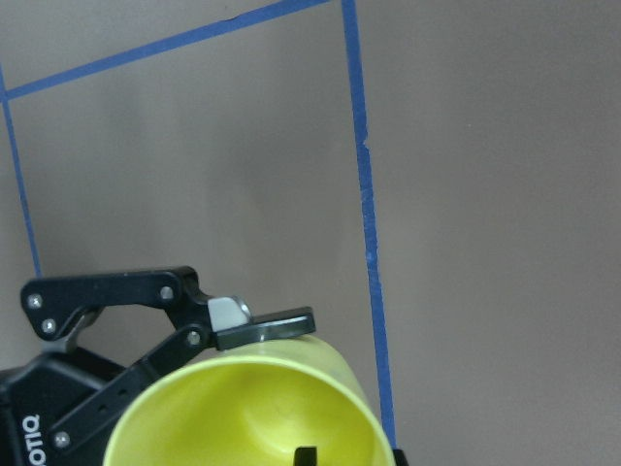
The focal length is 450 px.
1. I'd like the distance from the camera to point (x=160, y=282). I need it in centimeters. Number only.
18
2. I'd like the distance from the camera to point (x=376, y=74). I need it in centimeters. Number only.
29
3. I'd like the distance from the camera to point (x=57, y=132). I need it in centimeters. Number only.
43
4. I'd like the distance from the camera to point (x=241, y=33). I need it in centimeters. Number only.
33
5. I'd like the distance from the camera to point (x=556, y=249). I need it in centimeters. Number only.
27
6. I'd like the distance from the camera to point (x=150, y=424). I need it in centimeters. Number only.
17
